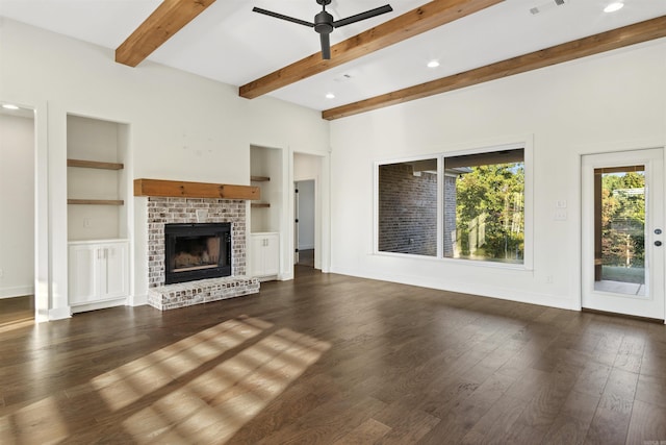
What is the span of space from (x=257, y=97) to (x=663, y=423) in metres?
6.33

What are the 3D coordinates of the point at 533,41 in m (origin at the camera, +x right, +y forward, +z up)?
(2.42, 4.42, 2.19)

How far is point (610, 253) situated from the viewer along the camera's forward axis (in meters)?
4.62

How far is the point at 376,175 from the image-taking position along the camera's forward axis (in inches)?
277

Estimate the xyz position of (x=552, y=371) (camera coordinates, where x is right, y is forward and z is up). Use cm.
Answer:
(175, 292, -119)

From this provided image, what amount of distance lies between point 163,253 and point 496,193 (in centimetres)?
502

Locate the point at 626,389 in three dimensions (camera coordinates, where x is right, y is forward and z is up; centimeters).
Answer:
(211, 263, -120)

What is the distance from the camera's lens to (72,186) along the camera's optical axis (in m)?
4.89

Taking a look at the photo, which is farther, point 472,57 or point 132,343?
point 472,57

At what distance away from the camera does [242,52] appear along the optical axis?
4.84 meters

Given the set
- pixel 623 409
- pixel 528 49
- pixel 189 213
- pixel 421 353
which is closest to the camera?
pixel 623 409

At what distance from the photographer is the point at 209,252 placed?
19.5 feet

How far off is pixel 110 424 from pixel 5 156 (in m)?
5.20

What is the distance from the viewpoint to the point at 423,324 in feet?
13.6

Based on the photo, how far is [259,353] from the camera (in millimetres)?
3293

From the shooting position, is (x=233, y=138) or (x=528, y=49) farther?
(x=233, y=138)

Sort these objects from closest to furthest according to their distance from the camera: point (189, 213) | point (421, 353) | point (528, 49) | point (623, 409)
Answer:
point (623, 409), point (421, 353), point (528, 49), point (189, 213)

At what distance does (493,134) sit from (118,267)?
5.67 metres

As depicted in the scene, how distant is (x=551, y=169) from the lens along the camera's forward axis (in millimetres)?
4953

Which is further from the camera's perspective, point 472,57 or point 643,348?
point 472,57

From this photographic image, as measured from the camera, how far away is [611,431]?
2.12 m

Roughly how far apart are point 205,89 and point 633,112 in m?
5.81

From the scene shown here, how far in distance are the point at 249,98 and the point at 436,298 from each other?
449cm
